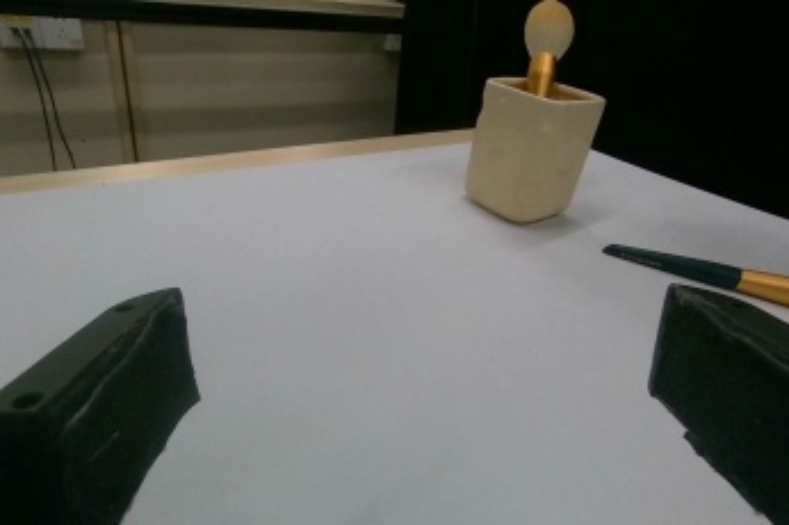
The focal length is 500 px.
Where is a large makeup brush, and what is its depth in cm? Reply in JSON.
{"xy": [543, 49], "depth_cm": 43.3}
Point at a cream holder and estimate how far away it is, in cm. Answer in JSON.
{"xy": [534, 133], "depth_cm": 39.4}
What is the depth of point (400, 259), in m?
0.364
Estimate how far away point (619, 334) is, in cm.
31.6
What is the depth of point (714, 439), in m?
0.078
